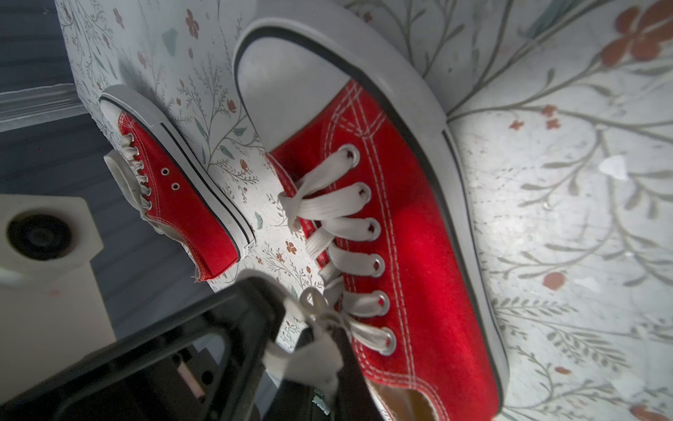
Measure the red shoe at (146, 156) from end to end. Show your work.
Physical span ≈ 23.3 cm
Opposite edges: (100, 97), (230, 266)
Span in the image = sqrt((230 - 100)^2 + (266 - 97)^2) = 213 px
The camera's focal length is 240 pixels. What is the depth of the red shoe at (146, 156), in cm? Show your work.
Depth = focal length * physical span / span in the image = 240 * 23.3 / 213 = 26.3 cm
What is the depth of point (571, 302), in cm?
11.3
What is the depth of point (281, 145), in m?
0.119
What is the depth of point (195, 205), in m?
0.269
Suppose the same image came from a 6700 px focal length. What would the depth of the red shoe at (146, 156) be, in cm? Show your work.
Depth = focal length * physical span / span in the image = 6700 * 23.3 / 213 = 732.9 cm
